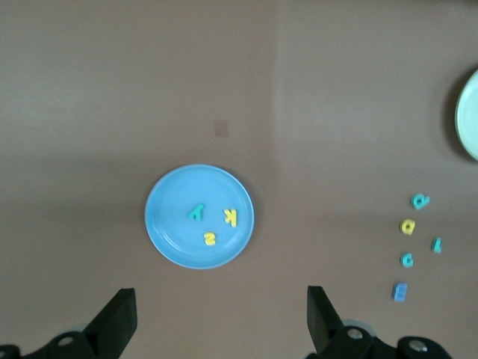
- TCP lateral offset to the blue plate located at 199,217: left 2.7 inches
- tool tip to the blue plate located at 199,217 along axis: 15.0 inches
